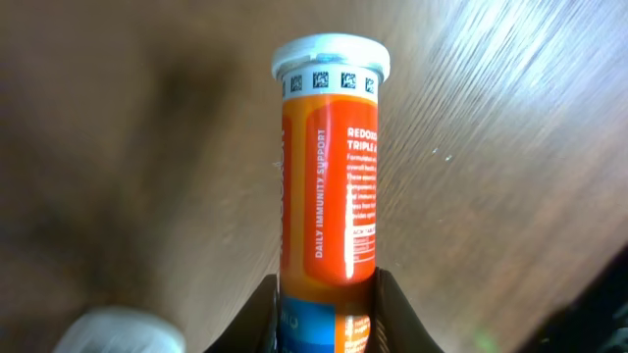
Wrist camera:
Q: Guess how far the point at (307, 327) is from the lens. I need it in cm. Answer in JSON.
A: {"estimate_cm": 7.8}
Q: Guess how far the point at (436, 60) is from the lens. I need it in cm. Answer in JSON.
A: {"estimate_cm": 15.3}
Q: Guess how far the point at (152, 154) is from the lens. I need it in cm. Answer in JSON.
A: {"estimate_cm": 14.9}
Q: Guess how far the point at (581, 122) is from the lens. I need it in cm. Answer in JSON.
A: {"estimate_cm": 18.0}
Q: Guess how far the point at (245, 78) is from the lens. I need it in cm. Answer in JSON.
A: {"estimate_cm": 14.2}
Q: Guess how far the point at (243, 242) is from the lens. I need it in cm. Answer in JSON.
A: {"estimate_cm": 17.6}
